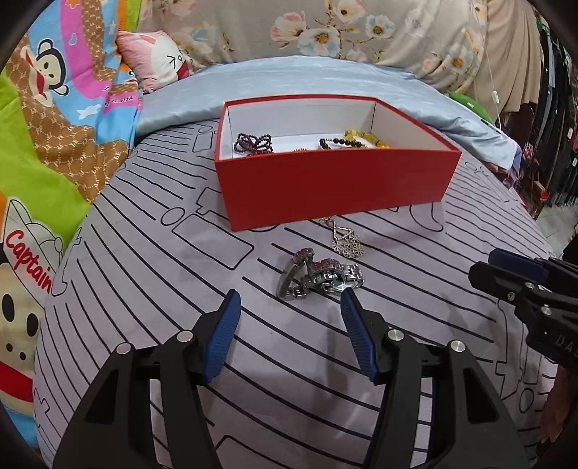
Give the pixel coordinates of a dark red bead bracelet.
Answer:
(252,143)

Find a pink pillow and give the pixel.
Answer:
(155, 58)

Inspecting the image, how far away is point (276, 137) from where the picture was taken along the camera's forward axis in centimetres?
30.1

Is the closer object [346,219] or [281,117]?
[346,219]

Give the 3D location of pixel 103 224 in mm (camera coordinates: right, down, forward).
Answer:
(-210, -11, 186)

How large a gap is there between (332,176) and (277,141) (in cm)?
16.7

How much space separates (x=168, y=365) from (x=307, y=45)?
1.279m

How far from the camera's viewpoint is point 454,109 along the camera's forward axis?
0.542 metres

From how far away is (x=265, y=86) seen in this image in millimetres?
444

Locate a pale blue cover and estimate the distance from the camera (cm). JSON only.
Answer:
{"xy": [289, 79], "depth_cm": 51.2}

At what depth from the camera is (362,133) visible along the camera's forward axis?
0.308 meters

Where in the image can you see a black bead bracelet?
(335, 142)

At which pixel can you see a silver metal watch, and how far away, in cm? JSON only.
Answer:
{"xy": [318, 277], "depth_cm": 13.9}

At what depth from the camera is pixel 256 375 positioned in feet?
0.355

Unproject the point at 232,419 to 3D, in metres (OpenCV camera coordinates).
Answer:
(-0.031, 0.103, 0.088)

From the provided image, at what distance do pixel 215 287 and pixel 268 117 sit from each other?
0.791 feet

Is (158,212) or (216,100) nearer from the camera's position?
(158,212)

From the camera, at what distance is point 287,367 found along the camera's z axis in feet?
0.367

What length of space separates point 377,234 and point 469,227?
0.120 m

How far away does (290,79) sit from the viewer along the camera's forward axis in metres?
0.505

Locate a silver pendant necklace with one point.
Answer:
(346, 241)

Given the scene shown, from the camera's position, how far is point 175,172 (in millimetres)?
248

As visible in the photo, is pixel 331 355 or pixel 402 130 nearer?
pixel 331 355
